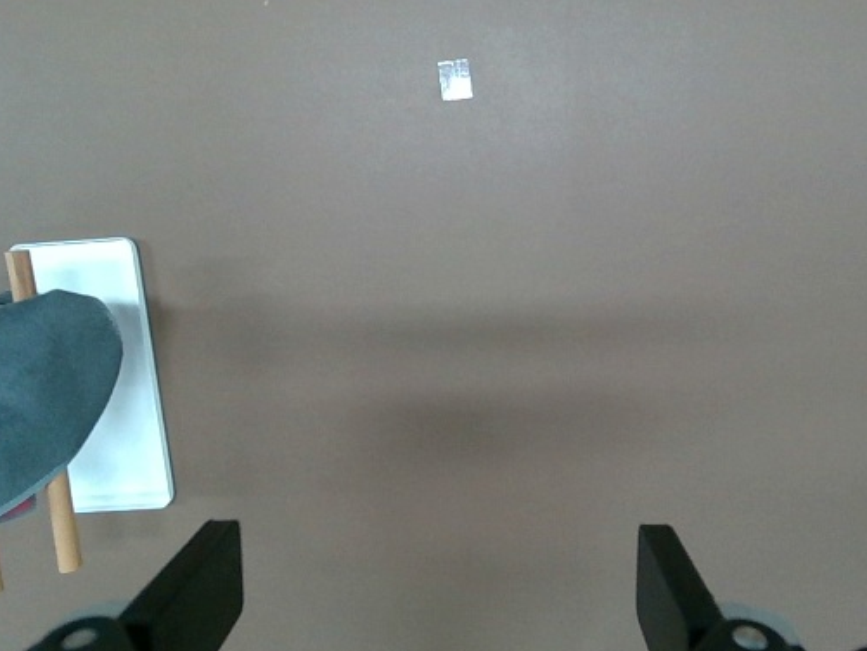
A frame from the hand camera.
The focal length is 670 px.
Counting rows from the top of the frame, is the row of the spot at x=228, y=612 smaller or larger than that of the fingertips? larger
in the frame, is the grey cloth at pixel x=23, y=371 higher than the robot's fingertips yes
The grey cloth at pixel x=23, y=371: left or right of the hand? left
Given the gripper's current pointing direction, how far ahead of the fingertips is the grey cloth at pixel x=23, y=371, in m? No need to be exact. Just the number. 0.28
